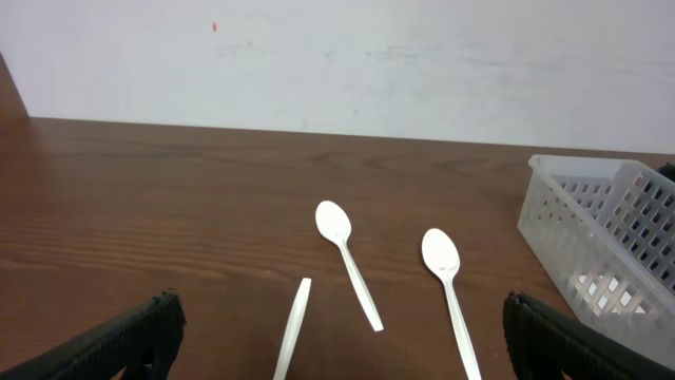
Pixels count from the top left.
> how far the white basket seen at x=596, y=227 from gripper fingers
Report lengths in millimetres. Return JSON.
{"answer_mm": 271}
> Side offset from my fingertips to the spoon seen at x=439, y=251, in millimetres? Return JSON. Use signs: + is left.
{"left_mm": -103}
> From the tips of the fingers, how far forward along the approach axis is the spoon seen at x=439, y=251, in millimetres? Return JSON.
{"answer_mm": 220}
